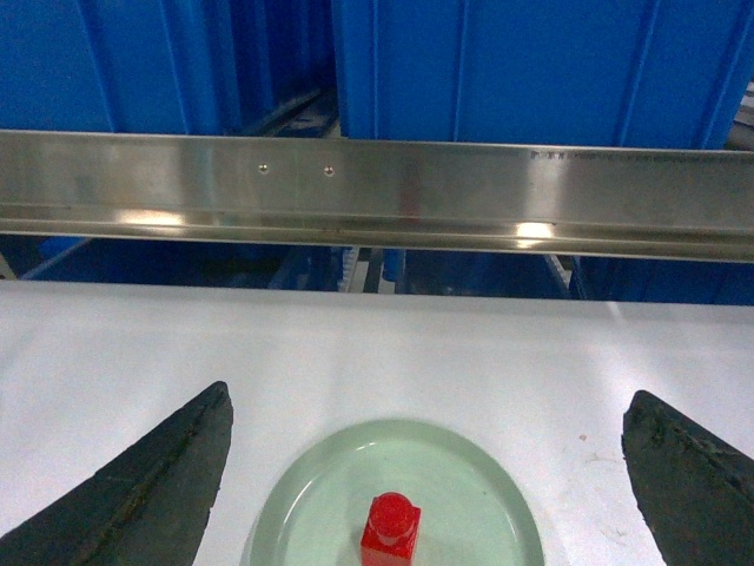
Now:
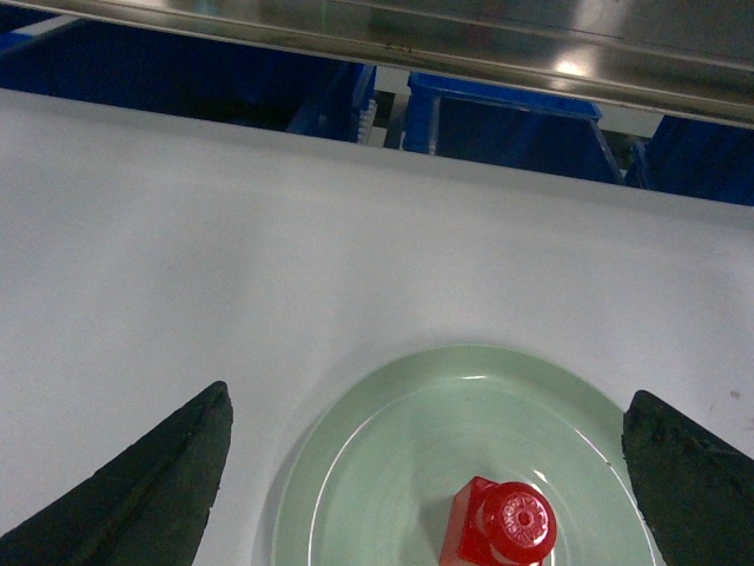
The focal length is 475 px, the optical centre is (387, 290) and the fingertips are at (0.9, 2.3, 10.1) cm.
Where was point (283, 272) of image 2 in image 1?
[267, 384]
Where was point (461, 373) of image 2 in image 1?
[382, 440]
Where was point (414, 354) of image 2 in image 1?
[349, 428]
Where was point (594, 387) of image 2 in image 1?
[470, 440]
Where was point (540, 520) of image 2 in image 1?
[405, 513]
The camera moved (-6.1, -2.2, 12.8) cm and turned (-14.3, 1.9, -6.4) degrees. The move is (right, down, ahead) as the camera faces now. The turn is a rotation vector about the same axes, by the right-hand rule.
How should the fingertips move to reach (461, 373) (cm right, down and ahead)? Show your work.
Same point in image 1: (382, 440)
Lens distortion: small
Without the rotation = (382, 440) rotated by (14.3, -1.9, 6.4) degrees = (357, 315)
Disparity in x = 357 - 461 = -104 px
Pixels from centre = 357 - 387 = -30 px
Depth = (focal length × move right - pixels from centre × move ahead) / disparity = (475 × (-6.1) - (-30) × 12.8) / (-104) = (-2897.5 - (-384)) / (-104) = -2513.5 / (-104) = 24.2 cm
Right of the camera = (x - centre x) × depth / focal length = (461 - 387) × 24.2 / 475 = 3.8 cm
Down from the camera = (y - centre y) × depth / focal length = (373 - 290) × 24.2 / 475 = 4.2 cm
From the fingertips = (right, down, depth) - fingertips = (3.8, 4.2, 24.2) - (0.9, 2.3, 10.1) = (2.9, 1.9, 14.1) cm
Between the fingers? no
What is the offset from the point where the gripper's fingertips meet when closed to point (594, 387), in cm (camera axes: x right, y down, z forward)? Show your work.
Same point in image 1: (470, 440)
Lens distortion: small
Without the rotation = (470, 440) rotated by (14.3, -1.9, 6.4) degrees = (440, 324)
Disparity in x = 440 - 594 = -154 px
Pixels from centre = 440 - 387 = 53 px
Depth = (focal length × move right - pixels from centre × move ahead) / disparity = (475 × (-6.1) - 53 × 12.8) / (-154) = (-2897.5 - 678.4) / (-154) = -3575.9 / (-154) = 23.2 cm
Right of the camera = (x - centre x) × depth / focal length = (594 - 387) × 23.2 / 475 = 10.1 cm
Down from the camera = (y - centre y) × depth / focal length = (387 - 290) × 23.2 / 475 = 4.7 cm
From the fingertips = (right, down, depth) - fingertips = (10.1, 4.7, 23.2) - (0.9, 2.3, 10.1) = (9.2, 2.4, 13.1) cm
Between the fingers? no
